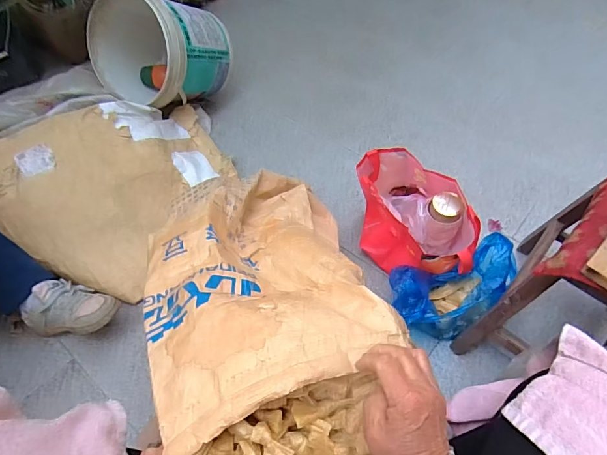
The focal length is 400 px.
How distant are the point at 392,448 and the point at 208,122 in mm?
1221

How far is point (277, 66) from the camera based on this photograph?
156.7cm

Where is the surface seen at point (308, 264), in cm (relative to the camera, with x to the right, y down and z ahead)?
(0.8, 5.6, 61.3)

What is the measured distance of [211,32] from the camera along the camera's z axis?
125.9cm

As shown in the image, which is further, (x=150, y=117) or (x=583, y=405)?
(x=150, y=117)

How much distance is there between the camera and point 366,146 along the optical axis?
1.263 m

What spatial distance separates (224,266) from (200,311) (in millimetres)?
83

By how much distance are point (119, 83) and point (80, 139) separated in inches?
13.34

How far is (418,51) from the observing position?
5.025ft

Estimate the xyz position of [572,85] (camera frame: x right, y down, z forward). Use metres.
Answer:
(1.002, -0.529, 1.431)

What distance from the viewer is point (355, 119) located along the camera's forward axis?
4.401 feet

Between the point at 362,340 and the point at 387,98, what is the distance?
1121mm

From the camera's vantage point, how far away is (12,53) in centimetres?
157.3

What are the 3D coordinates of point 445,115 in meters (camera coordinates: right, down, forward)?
(0.483, -0.382, 1.330)

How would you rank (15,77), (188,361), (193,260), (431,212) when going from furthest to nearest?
1. (15,77)
2. (431,212)
3. (193,260)
4. (188,361)

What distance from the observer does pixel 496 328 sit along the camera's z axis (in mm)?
746

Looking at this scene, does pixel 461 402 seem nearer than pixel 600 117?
Yes

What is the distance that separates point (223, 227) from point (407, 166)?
0.523 m

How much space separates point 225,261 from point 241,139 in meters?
0.837

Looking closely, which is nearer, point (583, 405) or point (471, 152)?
point (583, 405)

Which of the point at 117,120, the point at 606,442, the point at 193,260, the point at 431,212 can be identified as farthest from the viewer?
the point at 117,120

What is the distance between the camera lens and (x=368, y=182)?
909 millimetres

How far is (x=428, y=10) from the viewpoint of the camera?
1.672 m
